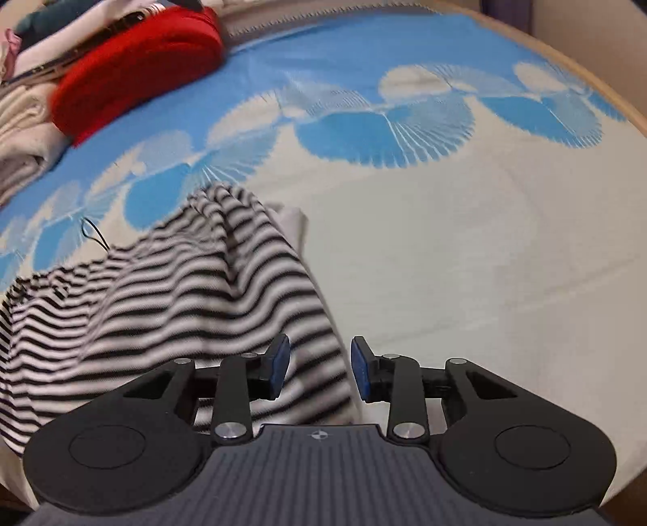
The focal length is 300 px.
[request] Camera-to-spot at pixel x=292, y=169 range?
[reply] 34.7 cm
[request] Need to know if the spot at pixel x=83, y=166 is further from the camera than the spot at pixel x=225, y=151.
[reply] yep
[request] camera distance: the spot at pixel x=360, y=239 less than the spot at pixel x=475, y=127?
[reply] yep
[request] Along the viewing direction, how far away is the spot at pixel x=193, y=147?
[reply] 44.1 cm
